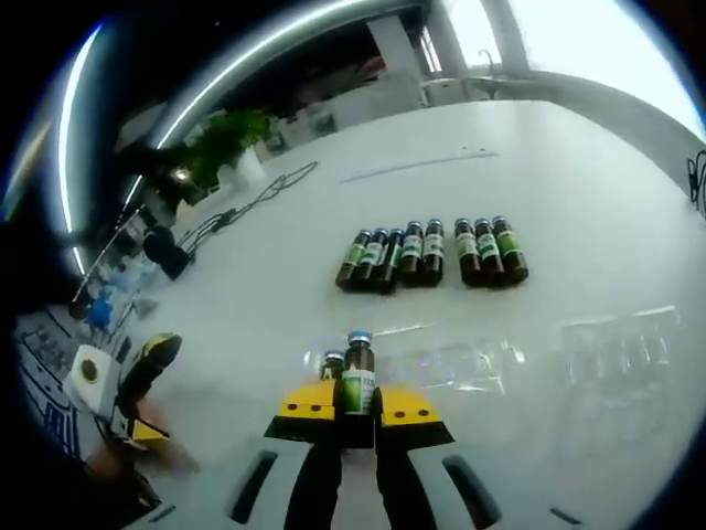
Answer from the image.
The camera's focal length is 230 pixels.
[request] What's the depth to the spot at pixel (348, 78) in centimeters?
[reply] 305.8 cm
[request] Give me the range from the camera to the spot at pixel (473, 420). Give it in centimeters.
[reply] 10.6 cm
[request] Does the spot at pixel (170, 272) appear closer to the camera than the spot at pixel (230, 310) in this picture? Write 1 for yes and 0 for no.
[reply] 0
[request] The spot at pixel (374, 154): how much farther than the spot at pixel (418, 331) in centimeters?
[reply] 30.2 cm
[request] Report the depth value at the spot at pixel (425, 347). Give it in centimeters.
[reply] 15.2 cm
